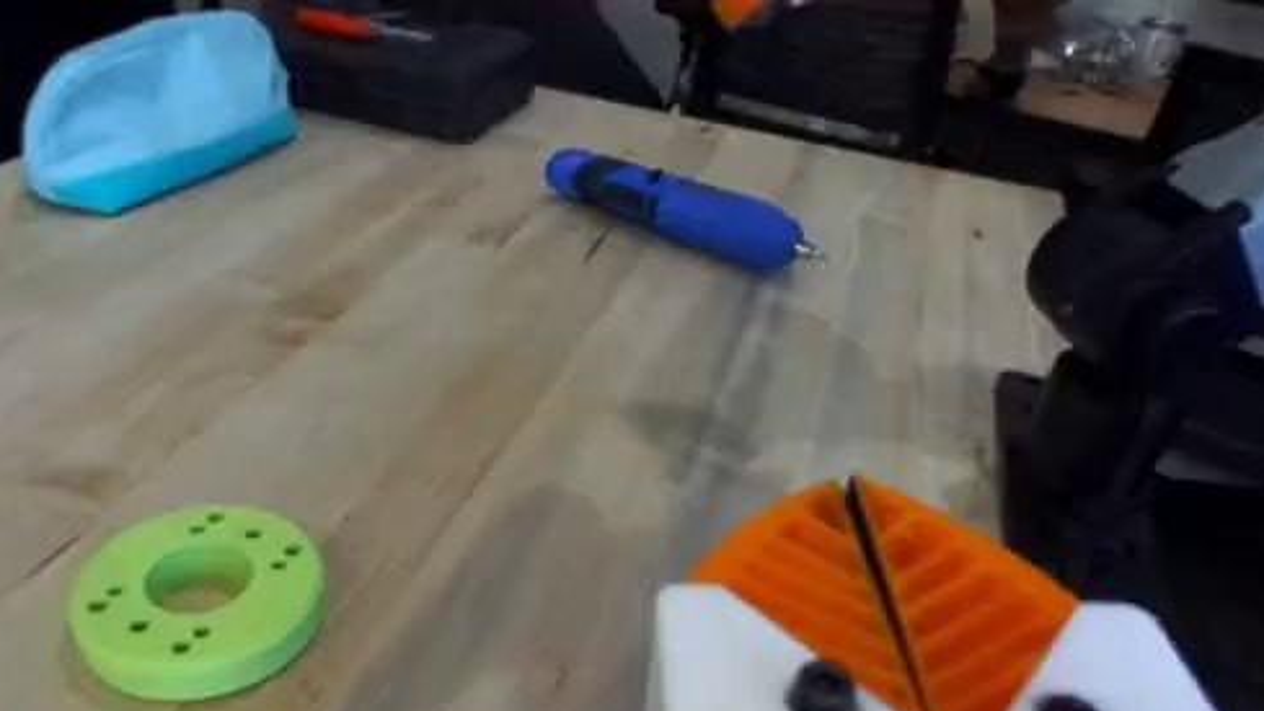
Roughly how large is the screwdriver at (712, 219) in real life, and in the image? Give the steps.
Physical span ~ 21.2 cm
Opposite edges: (549, 165), (819, 255)
Span in the image = sqrt((819 - 549)**2 + (255 - 165)**2) = 285 px
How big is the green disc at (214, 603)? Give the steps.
Physical span ~ 8.7 cm
Opposite edges: (71, 603), (321, 603)
Span in the image = 321 - 71 = 250 px
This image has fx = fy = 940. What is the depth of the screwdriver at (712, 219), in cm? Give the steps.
Distance from the camera = focal length * physical span / span in the image = 940 * 21.2 / 285 = 69.9 cm
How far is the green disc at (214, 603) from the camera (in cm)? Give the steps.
Distance from the camera = focal length * physical span / span in the image = 940 * 8.7 / 250 = 32.7 cm
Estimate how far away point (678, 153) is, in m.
0.842
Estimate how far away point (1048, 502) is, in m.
0.466
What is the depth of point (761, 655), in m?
0.119
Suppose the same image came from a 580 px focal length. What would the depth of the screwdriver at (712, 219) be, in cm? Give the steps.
Distance from the camera = focal length * physical span / span in the image = 580 * 21.2 / 285 = 43.1 cm
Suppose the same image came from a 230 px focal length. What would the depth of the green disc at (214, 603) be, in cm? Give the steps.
Distance from the camera = focal length * physical span / span in the image = 230 * 8.7 / 250 = 8.0 cm
